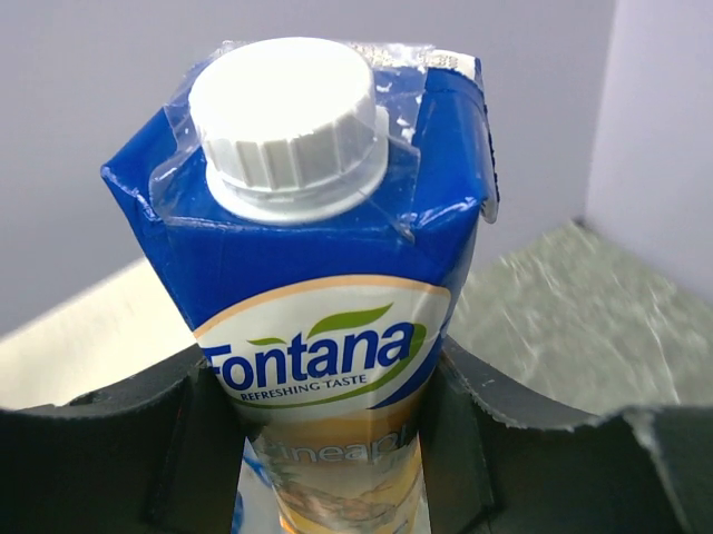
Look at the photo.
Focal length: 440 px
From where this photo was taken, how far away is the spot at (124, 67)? 0.423 m
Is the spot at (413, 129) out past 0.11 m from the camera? no
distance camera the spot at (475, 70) 0.092 m
